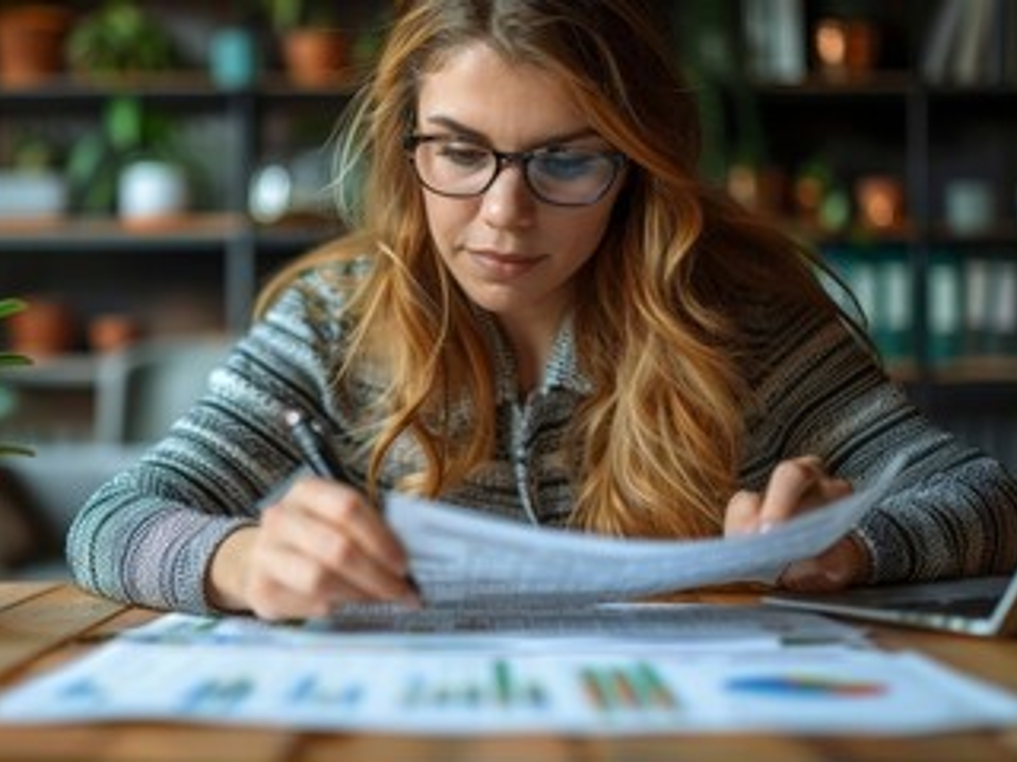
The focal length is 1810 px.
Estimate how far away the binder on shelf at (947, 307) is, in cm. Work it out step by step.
Edge pixels: (945, 254), (945, 359)
True size ≈ 28.1 cm
Size in the image = 359 - 254 = 105 px
Distance from the camera = focal length × true size / size in the image = 1810 × 28.1 / 105 = 484.4 cm
